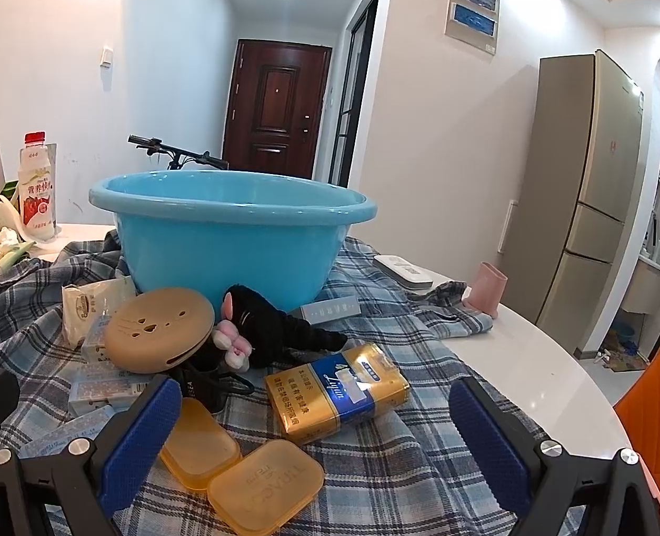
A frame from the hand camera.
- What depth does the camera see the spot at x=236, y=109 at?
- Maybe 3549 millimeters.
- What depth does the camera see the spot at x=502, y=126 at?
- Maybe 1483 millimeters.
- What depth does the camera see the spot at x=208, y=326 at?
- Maybe 190 millimeters.
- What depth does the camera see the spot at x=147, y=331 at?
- Maybe 184 millimeters.
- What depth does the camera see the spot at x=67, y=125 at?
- Maybe 837 millimeters.
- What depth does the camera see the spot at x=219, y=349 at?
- Maybe 191 millimeters.
